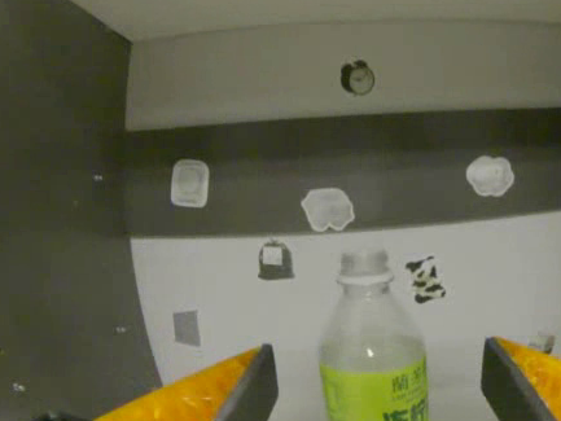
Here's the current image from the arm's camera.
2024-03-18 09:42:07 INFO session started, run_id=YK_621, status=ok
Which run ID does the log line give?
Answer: The run ID in the log line is YK_621.
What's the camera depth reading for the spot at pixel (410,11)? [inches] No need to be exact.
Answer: ~13 inches
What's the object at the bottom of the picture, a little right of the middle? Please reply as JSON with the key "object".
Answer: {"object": "clear plastic bottle with a green label"}
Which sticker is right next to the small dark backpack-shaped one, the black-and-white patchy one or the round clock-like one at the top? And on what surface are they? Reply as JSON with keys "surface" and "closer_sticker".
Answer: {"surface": "wall", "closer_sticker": "black-and-white patchy one"}
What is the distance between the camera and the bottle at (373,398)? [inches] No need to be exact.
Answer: ~7 inches
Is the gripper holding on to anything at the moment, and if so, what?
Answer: No, the gripper is open and doesn't appear to be holding anything.
